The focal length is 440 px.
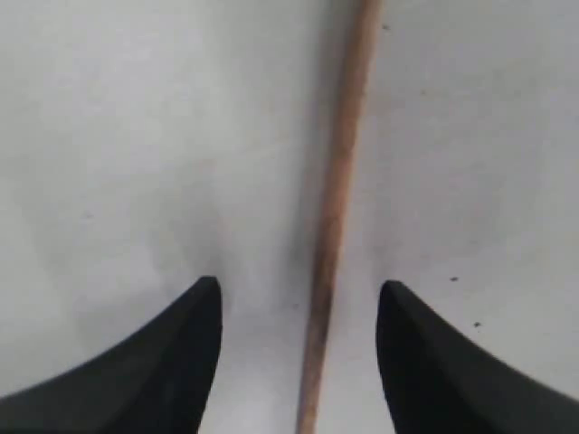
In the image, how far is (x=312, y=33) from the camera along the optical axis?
110mm

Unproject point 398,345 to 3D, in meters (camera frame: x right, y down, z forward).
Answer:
(0.025, 0.033, 0.101)

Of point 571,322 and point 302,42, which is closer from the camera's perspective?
point 302,42

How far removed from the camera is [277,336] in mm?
137

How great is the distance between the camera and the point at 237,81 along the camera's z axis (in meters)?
0.112

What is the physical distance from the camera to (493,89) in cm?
11.8

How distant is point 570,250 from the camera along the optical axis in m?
0.135

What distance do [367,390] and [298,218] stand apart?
0.065 m

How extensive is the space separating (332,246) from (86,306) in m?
0.073

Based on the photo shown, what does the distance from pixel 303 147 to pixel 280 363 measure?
69 mm

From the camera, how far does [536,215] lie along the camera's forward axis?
0.427 ft

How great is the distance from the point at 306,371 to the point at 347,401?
0.062 feet

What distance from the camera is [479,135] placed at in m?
0.121

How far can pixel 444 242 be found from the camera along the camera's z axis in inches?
5.14

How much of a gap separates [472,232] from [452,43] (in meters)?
0.053

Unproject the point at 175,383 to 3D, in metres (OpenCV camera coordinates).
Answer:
(-0.021, 0.035, 0.083)

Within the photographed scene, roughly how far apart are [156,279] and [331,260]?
5.0cm

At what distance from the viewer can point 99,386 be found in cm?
6.8

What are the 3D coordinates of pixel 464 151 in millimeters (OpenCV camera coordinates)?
(48, -13, 122)

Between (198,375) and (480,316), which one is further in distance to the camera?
(480,316)
